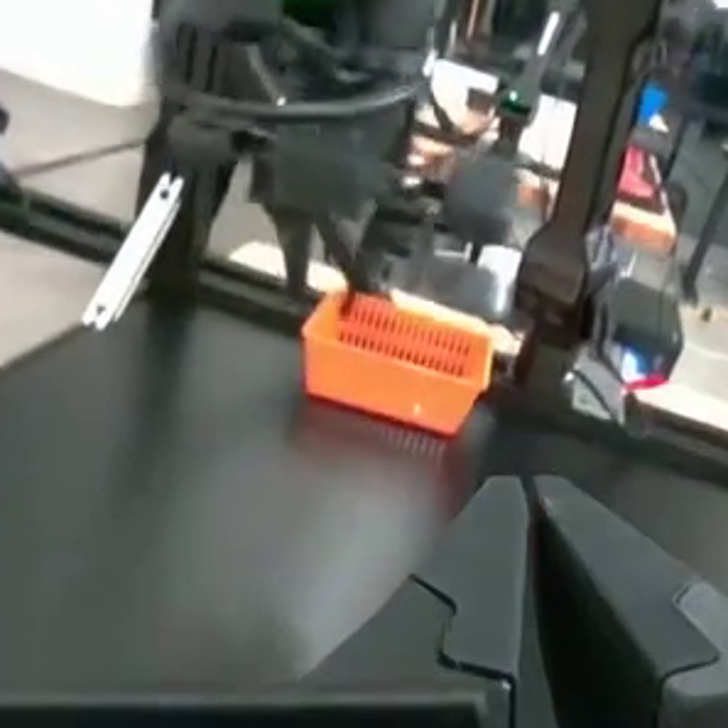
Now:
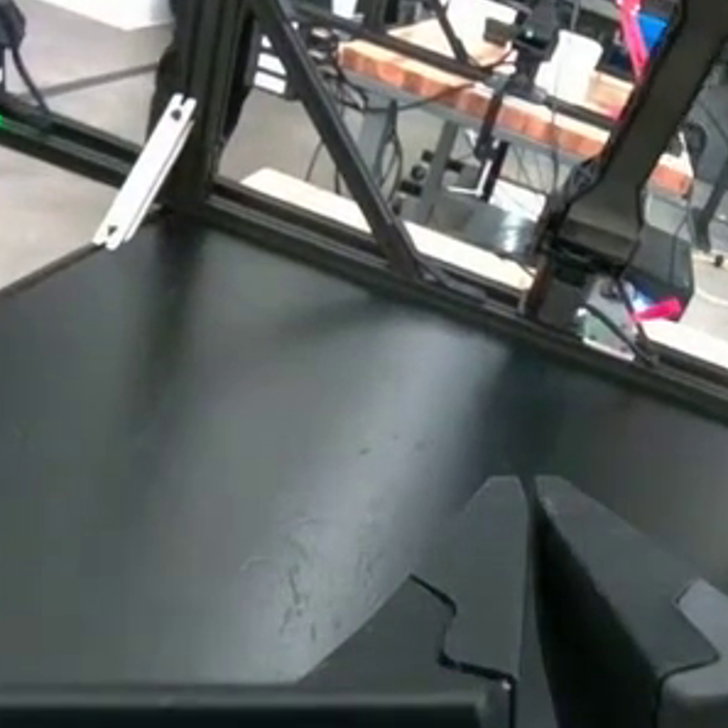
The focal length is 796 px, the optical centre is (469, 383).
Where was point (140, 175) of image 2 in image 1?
[129, 253]
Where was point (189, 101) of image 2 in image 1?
[177, 180]
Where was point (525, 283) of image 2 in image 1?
[513, 348]
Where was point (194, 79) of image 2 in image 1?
[181, 160]
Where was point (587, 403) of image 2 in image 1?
[578, 467]
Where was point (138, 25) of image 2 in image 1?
[128, 102]
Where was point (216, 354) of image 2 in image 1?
[205, 430]
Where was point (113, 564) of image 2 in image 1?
[99, 654]
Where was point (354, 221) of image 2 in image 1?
[341, 292]
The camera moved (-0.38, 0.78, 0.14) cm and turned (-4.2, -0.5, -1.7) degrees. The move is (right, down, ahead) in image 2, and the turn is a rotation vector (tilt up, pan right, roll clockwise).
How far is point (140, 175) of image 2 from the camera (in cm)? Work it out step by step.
In image 1: (129, 253)
Lens distortion: small
Without the rotation = (129, 253) rotated by (4.2, 0.5, 1.7) degrees = (137, 183)
Shift in y = 183 − 175 = 8 px, too small to triangulate
Depth by eye ≈ 66.1 cm
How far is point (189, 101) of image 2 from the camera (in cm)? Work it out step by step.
In image 1: (177, 180)
Lens distortion: small
Without the rotation = (177, 180) rotated by (4.2, 0.5, 1.7) degrees = (186, 109)
Shift in y = 109 − 101 = 8 px, too small to triangulate
Depth by eye ≈ 68.6 cm
